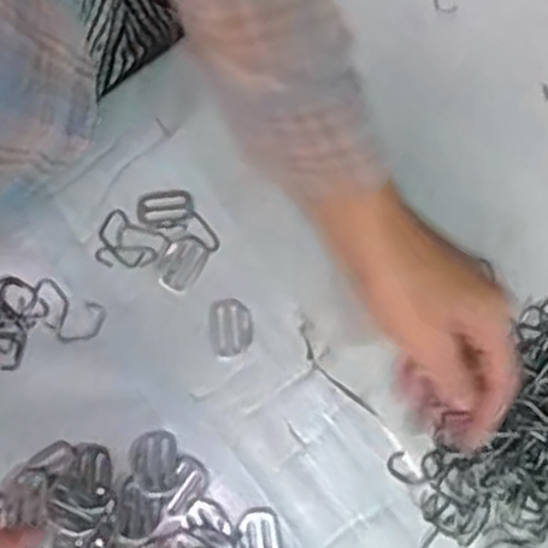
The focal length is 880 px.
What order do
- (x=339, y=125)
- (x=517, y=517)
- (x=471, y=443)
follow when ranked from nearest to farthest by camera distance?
(x=339, y=125) → (x=471, y=443) → (x=517, y=517)

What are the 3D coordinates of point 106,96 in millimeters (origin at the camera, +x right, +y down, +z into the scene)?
(-107, -113, 553)

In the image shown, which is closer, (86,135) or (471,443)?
(471,443)

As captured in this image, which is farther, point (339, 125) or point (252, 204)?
point (252, 204)

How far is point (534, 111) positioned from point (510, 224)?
7.8 cm

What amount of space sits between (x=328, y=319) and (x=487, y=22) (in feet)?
0.744

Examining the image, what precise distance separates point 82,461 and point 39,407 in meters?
0.040

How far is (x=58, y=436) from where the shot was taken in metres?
0.523

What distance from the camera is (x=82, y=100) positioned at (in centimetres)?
51.8

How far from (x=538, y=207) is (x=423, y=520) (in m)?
0.202

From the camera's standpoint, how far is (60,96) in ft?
1.573

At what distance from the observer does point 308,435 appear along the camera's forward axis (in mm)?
530

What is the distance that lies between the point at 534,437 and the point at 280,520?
0.151 meters

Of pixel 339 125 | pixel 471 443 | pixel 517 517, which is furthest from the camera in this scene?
pixel 517 517

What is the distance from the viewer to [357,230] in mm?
390

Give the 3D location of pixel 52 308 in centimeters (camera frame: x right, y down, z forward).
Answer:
(-13.3, 2.0, 53.7)

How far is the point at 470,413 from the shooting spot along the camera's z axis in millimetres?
446

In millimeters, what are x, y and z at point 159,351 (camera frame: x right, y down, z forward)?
(-68, 45, 535)

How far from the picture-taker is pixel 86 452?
0.523 m

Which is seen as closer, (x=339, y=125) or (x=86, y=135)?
(x=339, y=125)

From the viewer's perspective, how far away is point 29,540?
0.374m

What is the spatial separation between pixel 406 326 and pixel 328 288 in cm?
14.1

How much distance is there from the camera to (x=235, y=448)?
1.731 feet
